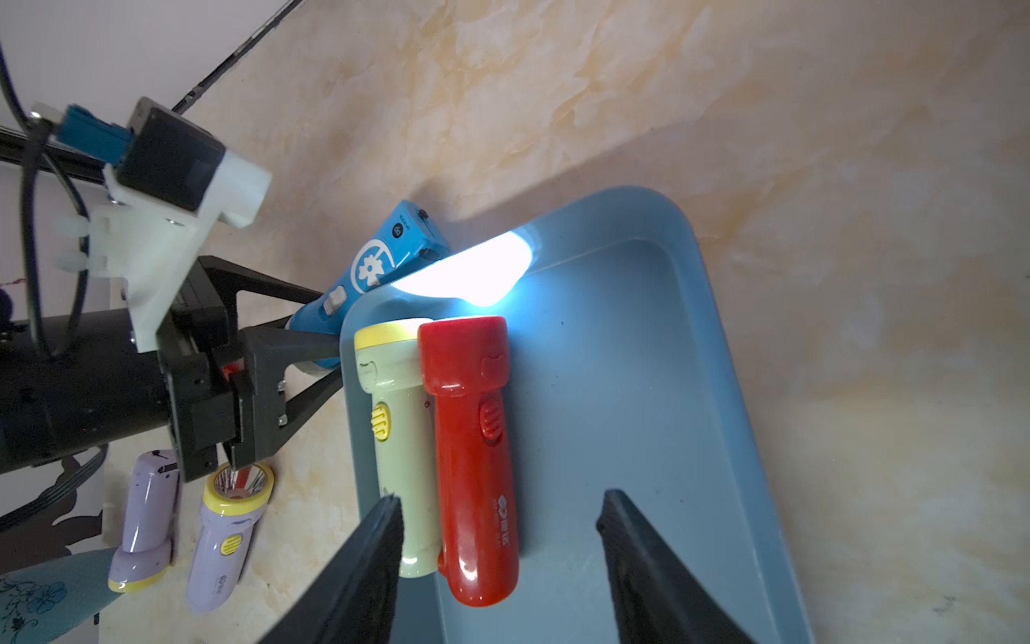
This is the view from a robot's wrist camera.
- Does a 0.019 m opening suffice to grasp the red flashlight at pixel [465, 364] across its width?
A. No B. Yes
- A. No
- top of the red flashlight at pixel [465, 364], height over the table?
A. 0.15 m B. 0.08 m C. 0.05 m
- C. 0.05 m
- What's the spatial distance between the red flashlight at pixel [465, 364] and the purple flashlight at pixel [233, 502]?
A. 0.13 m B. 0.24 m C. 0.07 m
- B. 0.24 m
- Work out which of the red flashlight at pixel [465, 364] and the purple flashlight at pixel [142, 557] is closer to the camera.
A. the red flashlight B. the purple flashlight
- A. the red flashlight
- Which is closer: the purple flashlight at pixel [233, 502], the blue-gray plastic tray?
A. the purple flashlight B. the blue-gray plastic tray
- B. the blue-gray plastic tray
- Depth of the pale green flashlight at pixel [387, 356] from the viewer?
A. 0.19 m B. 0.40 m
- A. 0.19 m
